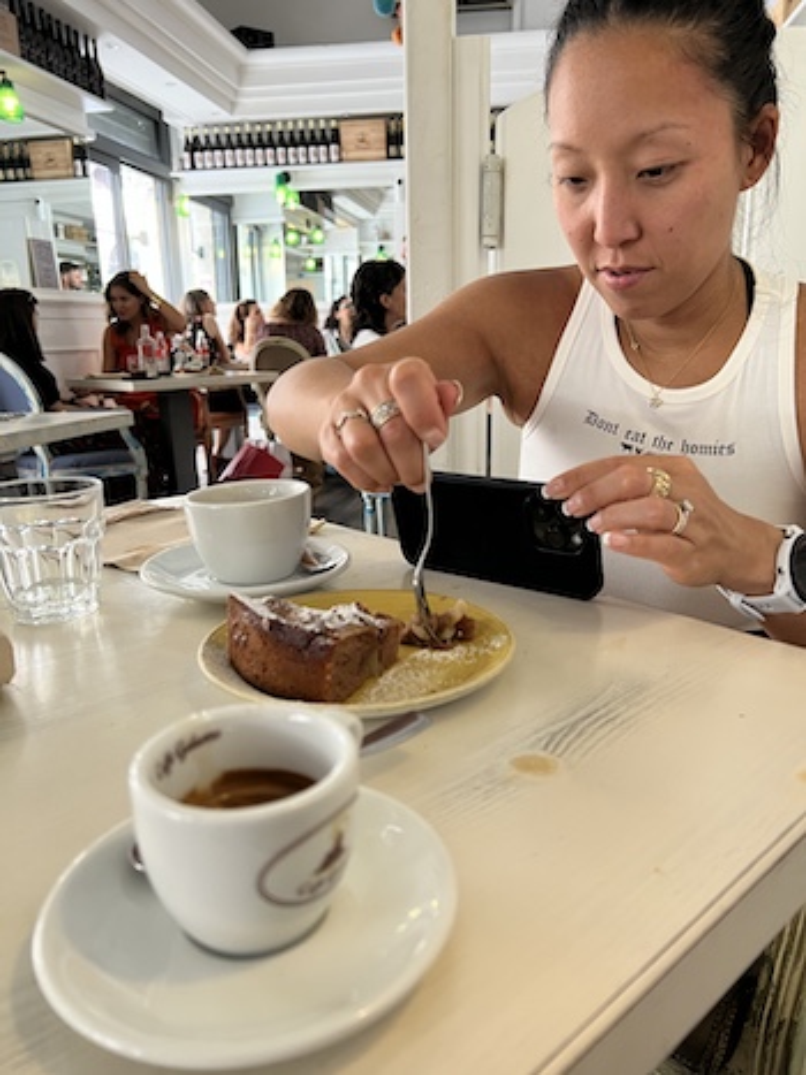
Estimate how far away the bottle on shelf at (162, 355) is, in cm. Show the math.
Edge pixels: (160, 331), (166, 374)
Physical size ≈ 24.9 cm
Size in the image = √((166 - 160)² + (374 - 331)²) = 43 px
Focal length ≈ 810 px
Distance = focal length × physical size / size in the image = 810 × 24.9 / 43 = 469.0 cm
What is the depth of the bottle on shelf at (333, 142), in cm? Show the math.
Edge pixels: (332, 121), (335, 162)
Physical size ≈ 37.5 cm
Size in the image = √((335 - 332)² + (162 - 121)²) = 41 px
Distance = focal length × physical size / size in the image = 810 × 37.5 / 41 = 740.9 cm
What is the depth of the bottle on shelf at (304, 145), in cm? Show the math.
Edge pixels: (303, 120), (305, 164)
Physical size ≈ 40.1 cm
Size in the image = √((305 - 303)² + (164 - 120)²) = 44 px
Distance = focal length × physical size / size in the image = 810 × 40.1 / 44 = 738.2 cm
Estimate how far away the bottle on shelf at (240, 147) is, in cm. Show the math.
Edge pixels: (240, 131), (240, 168)
Physical size ≈ 33.7 cm
Size in the image = 168 - 131 = 37 px
Distance = focal length × physical size / size in the image = 810 × 33.7 / 37 = 737.8 cm
